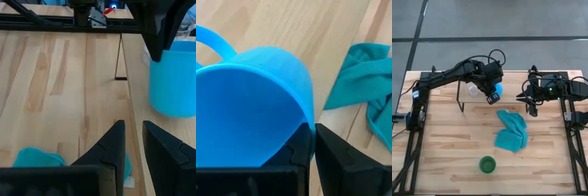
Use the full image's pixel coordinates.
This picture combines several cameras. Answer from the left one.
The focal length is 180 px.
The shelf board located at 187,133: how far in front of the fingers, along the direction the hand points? I'd say 126 millimetres.
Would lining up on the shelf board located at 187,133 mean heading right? Yes.
